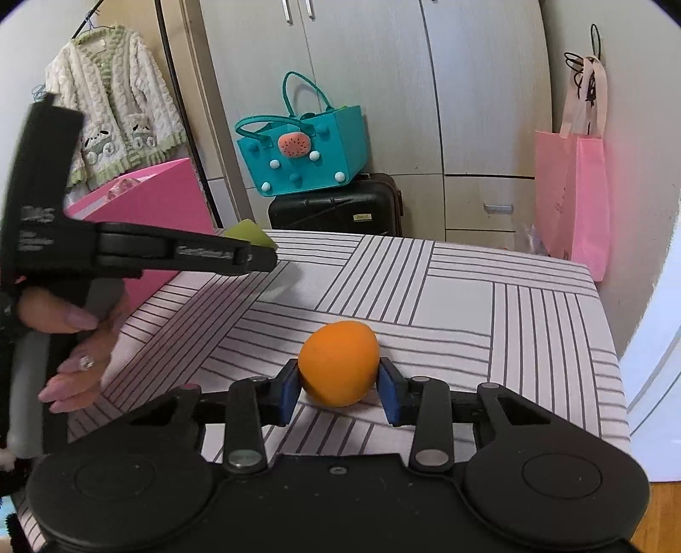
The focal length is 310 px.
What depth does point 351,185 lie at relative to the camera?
0.83m

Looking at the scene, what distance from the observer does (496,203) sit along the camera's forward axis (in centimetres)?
88.7

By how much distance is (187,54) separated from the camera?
0.89 meters

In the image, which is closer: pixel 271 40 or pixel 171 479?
pixel 171 479

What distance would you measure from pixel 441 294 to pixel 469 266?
0.05 meters

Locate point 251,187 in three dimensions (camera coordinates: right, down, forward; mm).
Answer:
(-319, -406, 1106)

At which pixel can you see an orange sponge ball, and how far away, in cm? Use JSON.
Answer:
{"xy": [339, 362], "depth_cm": 13.1}

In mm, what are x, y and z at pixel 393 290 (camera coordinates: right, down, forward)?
(43, -5, 240)

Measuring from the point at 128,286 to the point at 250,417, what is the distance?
27.0cm

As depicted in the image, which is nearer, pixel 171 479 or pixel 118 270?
pixel 171 479

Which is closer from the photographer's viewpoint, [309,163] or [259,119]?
[259,119]

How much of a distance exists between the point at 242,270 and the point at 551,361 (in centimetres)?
18.9

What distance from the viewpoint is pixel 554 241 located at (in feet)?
1.81

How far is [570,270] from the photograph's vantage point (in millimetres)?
221

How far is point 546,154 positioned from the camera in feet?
1.82

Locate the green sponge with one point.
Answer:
[251, 233]

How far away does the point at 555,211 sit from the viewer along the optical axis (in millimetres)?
552

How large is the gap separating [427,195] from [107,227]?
964 millimetres

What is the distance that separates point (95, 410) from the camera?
0.585ft
